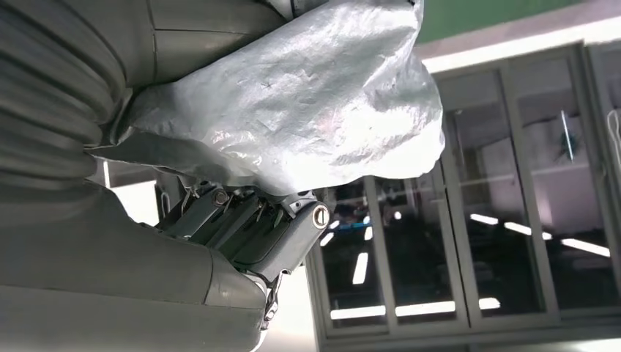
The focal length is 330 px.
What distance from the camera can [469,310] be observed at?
1.964 meters

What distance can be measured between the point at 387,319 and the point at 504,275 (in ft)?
2.446

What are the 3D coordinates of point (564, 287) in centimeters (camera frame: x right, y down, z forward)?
(143.6, 63.3, 183.7)

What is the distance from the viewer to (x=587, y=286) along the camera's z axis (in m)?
1.805

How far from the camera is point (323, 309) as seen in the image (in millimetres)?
2158

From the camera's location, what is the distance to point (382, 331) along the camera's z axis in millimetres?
2069

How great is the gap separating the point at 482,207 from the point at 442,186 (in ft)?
0.840

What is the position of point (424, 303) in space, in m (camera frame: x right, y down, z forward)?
(0.710, 0.803, 2.036)

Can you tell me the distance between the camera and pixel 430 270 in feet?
6.713

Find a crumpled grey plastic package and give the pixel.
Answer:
(307,110)

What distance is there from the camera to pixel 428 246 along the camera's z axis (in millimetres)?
2053

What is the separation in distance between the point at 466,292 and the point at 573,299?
1.806 ft

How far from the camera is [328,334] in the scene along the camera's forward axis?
6.976 feet

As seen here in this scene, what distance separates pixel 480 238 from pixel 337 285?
3.090 ft

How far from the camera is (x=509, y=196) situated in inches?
74.61
